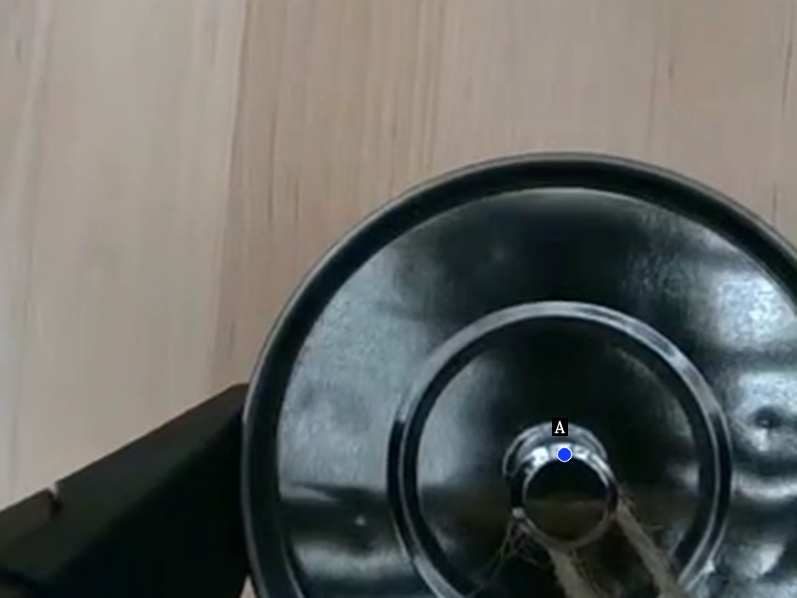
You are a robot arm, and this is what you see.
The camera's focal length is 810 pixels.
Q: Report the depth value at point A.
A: 8.7 centimeters
